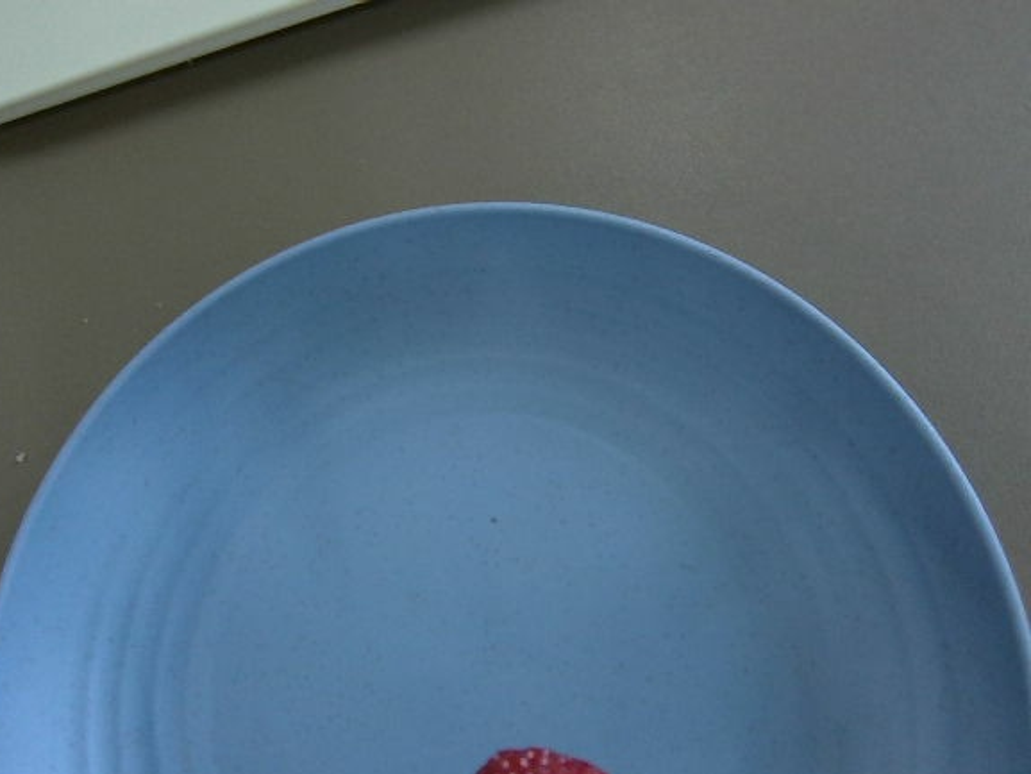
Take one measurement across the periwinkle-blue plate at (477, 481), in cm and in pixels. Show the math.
True size ≈ 22.0 cm
Edges: (22, 530), (990, 530)
Size in the image = 990 - 22 = 968 px
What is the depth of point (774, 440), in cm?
20.0
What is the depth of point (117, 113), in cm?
27.2
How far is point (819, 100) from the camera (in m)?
0.23
